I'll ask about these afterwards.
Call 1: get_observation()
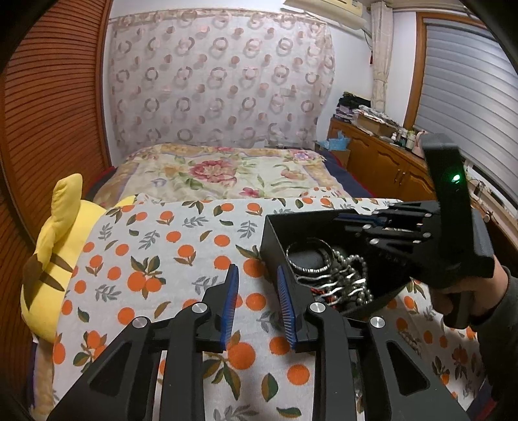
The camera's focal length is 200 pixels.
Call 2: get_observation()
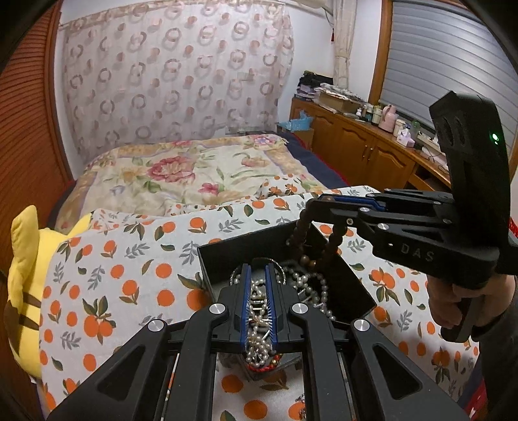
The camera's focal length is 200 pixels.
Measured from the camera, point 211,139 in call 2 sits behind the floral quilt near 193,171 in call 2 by 0.306m.
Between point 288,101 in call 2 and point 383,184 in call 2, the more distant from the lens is point 288,101 in call 2.
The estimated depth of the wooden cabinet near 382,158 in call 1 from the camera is 1.386m.
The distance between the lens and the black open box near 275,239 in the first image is 0.192m.
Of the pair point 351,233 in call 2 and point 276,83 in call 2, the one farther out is point 276,83 in call 2.
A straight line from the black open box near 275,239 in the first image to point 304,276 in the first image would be 0.058m long.
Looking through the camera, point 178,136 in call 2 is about 1.731m away.
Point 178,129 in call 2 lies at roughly 1.689m from the camera.
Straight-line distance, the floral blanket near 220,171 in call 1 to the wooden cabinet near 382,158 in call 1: 1.317m.
